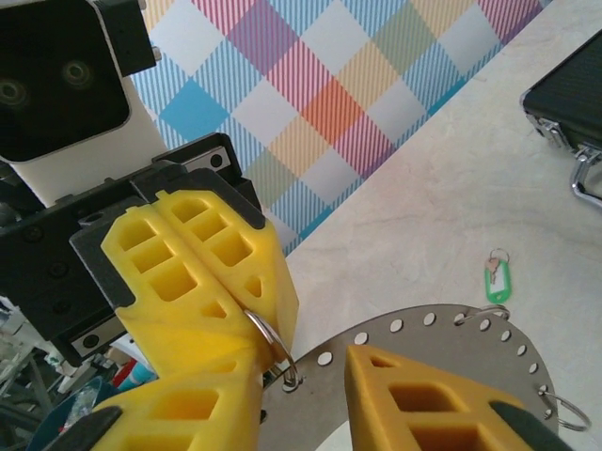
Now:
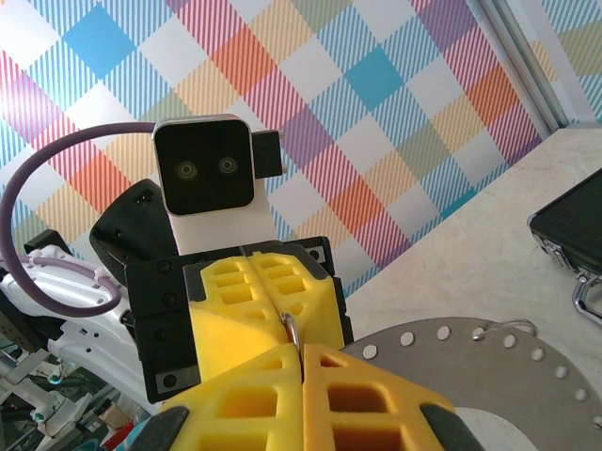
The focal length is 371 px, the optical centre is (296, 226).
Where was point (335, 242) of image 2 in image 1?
[313, 157]
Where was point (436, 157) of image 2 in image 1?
[419, 44]
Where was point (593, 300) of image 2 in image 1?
[593, 181]
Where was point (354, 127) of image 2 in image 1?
[320, 17]
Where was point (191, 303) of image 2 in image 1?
moved
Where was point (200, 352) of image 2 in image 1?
moved
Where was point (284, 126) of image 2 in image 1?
[238, 24]
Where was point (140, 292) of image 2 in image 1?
moved
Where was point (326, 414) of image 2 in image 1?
on the gripper
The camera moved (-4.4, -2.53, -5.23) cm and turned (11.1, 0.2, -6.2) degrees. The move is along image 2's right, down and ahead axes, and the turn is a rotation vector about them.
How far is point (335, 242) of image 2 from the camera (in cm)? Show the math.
Match in image 1: (313, 157)
Lens distortion: small
Without the rotation = (313, 157) rotated by (-11.1, -0.2, 6.2) degrees = (315, 232)
Disparity in x = 315 - 335 = -20 px
Pixels from centre = 315 - 296 = 19 px
Depth = (focal length * move right - pixels from centre * move ahead) / disparity = (371 * (-4.4) - 19 * (-5.23)) / (-20) = (-1632.4 - (-99.37)) / (-20) = -1533.03 / (-20) = 76.7 cm
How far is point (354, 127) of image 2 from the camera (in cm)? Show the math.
Match in image 1: (320, 17)
Lens distortion: small
Without the rotation = (320, 17) rotated by (-11.1, -0.2, 6.2) degrees = (334, 107)
Disparity in x = 334 - 354 = -20 px
Pixels from centre = 334 - 296 = 38 px
Depth = (focal length * move right - pixels from centre * move ahead) / disparity = (371 * (-4.4) - 38 * (-5.23)) / (-20) = (-1632.4 - (-198.74)) / (-20) = -1433.66 / (-20) = 71.7 cm
